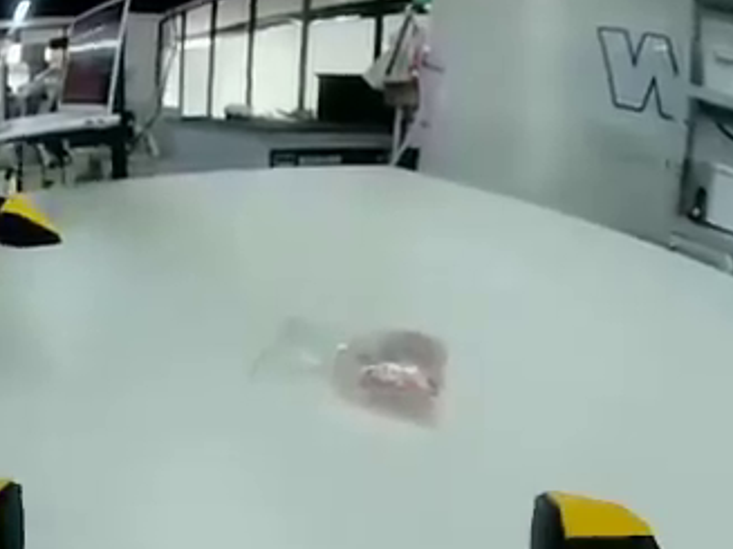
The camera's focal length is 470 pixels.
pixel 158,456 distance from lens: 20.7 cm
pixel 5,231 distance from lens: 24.1 cm
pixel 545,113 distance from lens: 245.1 cm
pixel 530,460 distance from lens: 24.6 cm
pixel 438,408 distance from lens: 28.6 cm
